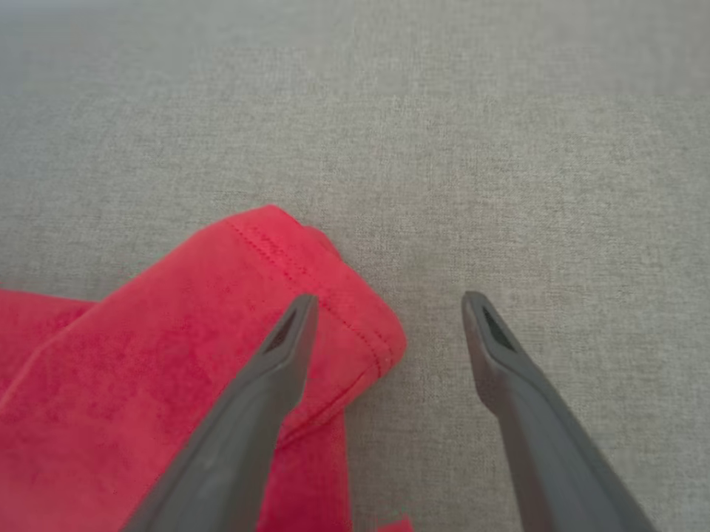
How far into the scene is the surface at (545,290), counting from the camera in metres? 0.144 m.
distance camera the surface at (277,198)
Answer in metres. 0.187 m.
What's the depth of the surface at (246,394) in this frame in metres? 0.077 m.
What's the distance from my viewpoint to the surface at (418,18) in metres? 0.230 m.
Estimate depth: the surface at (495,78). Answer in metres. 0.197 m.
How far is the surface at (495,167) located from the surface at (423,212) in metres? 0.043 m.
